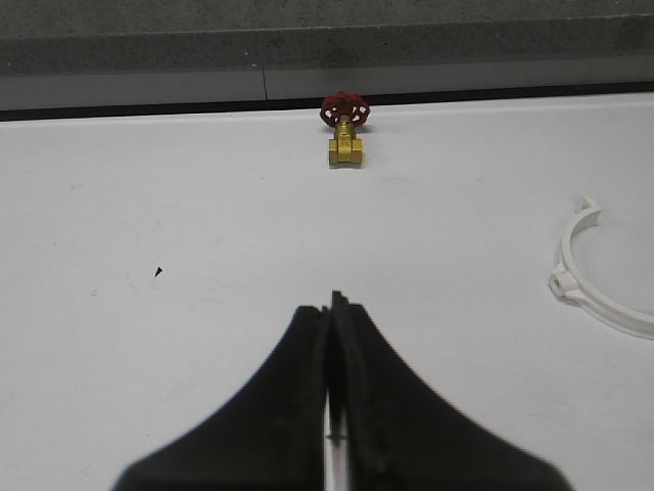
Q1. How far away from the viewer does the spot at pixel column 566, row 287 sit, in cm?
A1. 38.1 cm

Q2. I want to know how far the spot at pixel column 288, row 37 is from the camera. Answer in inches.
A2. 19.9 in

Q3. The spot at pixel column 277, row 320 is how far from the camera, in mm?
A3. 384 mm

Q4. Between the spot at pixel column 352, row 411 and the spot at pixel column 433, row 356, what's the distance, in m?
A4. 0.301 m

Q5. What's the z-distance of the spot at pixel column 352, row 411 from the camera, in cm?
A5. 7.6 cm

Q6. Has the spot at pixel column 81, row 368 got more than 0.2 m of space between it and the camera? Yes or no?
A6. yes

